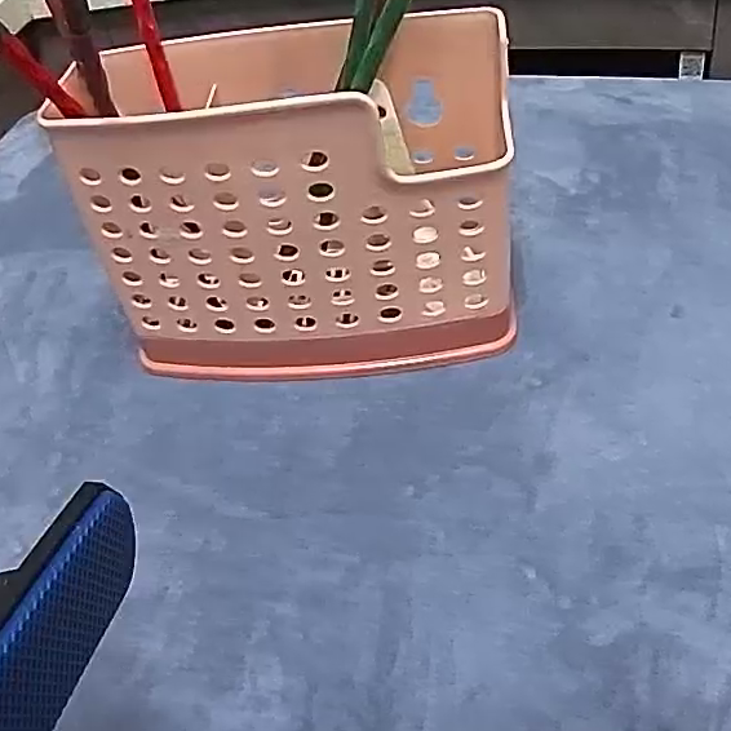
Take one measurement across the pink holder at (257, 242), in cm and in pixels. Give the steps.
Real size ≈ 15.9 cm
Edge pixels: (267, 27), (303, 378)
Apparent size = √((303 - 267)² + (378 - 27)²) = 353 px
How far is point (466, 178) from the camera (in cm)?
30.4
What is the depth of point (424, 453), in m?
0.333
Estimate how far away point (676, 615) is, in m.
0.270
